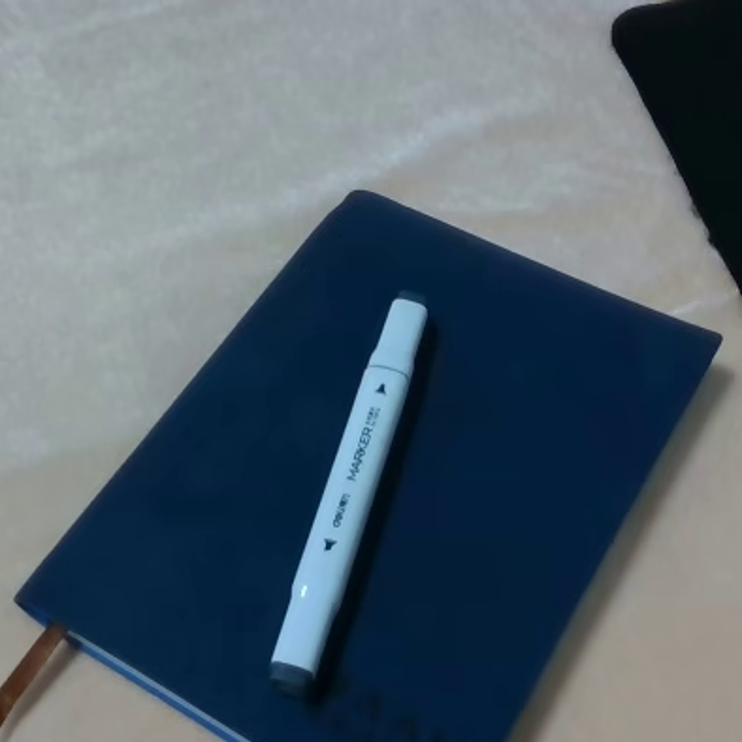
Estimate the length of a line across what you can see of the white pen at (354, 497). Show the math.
Physical size ≈ 1.6 cm
Edges: (325, 488), (371, 503)
Apparent size = √((371 − 325)² + (503 − 488)²) = 48 px
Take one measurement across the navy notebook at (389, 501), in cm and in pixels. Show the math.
Physical size ≈ 14.9 cm
Edges: (185, 390), (577, 603)
Apparent size = √((577 − 185)² + (603 − 390)²) = 446 px
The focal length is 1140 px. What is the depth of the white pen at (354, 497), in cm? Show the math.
Distance from the camera = focal length × physical size ÷ apparent size = 1140 × 1.6 ÷ 48 = 38.0 cm
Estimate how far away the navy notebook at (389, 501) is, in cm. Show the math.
Distance from the camera = focal length × physical size ÷ apparent size = 1140 × 14.9 ÷ 446 = 38.1 cm
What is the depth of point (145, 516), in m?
0.37
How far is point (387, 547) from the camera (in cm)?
36.6
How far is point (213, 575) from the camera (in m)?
0.36
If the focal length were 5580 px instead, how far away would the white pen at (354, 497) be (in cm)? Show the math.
Distance from the camera = focal length × physical size ÷ apparent size = 5580 × 1.6 ÷ 48 = 186.0 cm
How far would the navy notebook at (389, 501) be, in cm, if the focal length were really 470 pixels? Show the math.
Distance from the camera = focal length × physical size ÷ apparent size = 470 × 14.9 ÷ 446 = 15.7 cm
